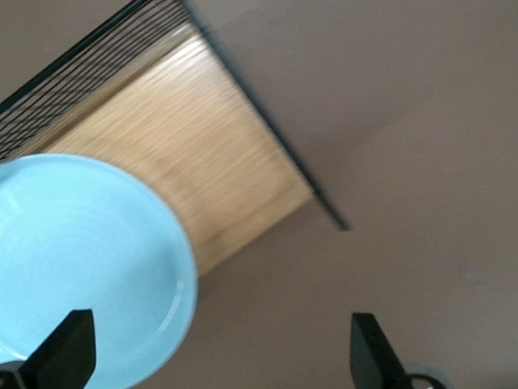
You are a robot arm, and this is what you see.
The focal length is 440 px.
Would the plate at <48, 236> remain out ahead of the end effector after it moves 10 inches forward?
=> No
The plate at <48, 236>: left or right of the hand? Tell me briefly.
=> Relative to the gripper, the plate at <48, 236> is on the left.
